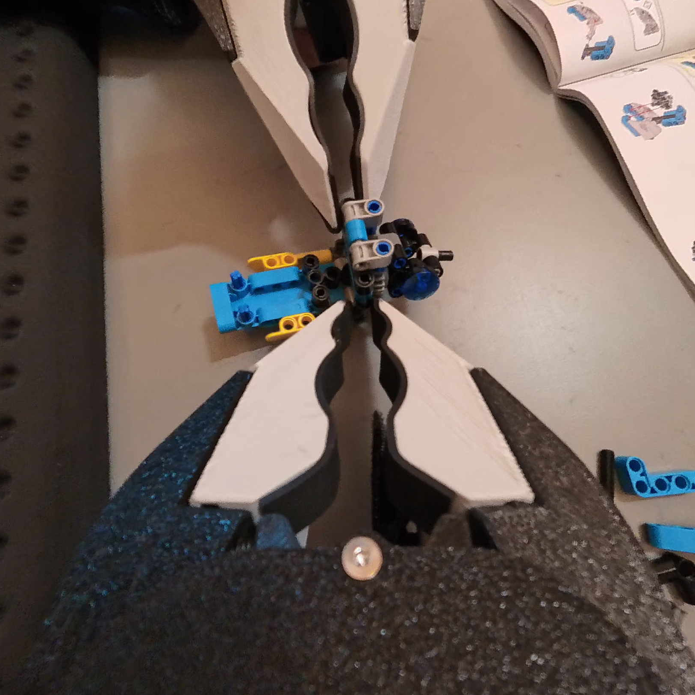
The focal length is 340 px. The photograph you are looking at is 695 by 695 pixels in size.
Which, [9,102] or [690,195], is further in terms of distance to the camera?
[9,102]

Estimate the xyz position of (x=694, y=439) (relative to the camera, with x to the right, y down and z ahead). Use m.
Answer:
(0.152, 0.040, 0.144)

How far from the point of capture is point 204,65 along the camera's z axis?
0.732 feet

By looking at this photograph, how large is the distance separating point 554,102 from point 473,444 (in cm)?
23.3

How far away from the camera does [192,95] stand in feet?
0.711

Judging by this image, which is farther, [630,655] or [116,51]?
[116,51]

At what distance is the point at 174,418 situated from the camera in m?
0.163

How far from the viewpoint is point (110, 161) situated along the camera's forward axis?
0.676ft

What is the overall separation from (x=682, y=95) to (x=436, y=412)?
24.6cm

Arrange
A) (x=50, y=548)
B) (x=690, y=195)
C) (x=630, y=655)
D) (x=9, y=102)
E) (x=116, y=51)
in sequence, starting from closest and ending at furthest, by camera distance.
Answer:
(x=630, y=655) < (x=50, y=548) < (x=690, y=195) < (x=9, y=102) < (x=116, y=51)

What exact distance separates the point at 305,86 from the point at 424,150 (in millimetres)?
100

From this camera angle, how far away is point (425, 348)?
102 millimetres

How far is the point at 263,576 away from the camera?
5.1 centimetres

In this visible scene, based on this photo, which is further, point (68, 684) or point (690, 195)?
point (690, 195)

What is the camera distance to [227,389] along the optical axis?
0.297 feet

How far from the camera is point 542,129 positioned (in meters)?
0.194

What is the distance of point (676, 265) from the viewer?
0.165 meters

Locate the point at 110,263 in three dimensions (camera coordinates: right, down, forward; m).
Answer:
(-0.124, -0.045, 0.188)

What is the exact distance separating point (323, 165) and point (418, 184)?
8.4cm

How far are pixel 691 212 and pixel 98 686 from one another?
0.877ft

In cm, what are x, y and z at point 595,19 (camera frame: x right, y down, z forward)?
(14.5, -19.2, 18.7)

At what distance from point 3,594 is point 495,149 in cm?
29.4

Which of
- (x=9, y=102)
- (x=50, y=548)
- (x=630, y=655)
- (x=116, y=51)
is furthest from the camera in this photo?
(x=116, y=51)
